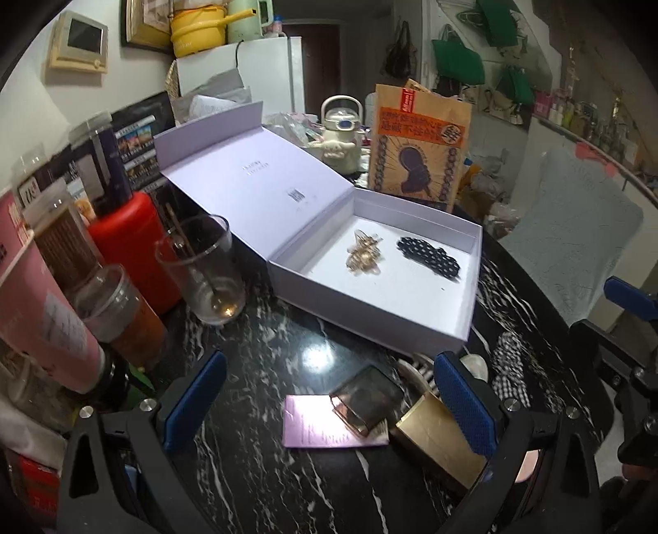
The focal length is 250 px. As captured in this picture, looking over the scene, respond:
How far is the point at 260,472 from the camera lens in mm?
168

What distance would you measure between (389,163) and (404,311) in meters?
0.235

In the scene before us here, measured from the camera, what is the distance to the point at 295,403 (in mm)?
204

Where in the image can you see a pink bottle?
(45, 312)

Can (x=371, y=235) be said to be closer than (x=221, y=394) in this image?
No

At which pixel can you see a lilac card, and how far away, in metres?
[313, 431], 0.186 metres

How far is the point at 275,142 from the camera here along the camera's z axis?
391 mm

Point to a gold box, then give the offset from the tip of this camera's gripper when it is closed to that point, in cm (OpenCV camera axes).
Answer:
(440, 436), offset (8.8, 8.9, 2.4)

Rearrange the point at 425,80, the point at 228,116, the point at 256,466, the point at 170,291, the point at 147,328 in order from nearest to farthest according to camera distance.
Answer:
the point at 256,466, the point at 147,328, the point at 170,291, the point at 228,116, the point at 425,80

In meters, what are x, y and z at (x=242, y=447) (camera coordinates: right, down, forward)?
(-0.079, 0.156, 0.185)

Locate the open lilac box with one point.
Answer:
(411,312)

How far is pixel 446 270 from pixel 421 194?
0.145 m

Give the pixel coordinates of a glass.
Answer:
(206, 271)

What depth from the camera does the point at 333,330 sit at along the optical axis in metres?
0.278

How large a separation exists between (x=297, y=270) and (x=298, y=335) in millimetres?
95

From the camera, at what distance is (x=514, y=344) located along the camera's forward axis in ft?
0.709

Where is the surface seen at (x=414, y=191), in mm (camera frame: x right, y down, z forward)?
(143, -143, 385)

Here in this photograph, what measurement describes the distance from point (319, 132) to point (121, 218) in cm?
70.7

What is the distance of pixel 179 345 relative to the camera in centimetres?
26.0

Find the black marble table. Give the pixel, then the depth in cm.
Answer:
[263,337], 27.4 cm

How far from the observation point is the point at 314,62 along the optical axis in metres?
2.659

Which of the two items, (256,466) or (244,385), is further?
(244,385)

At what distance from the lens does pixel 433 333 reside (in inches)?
8.30
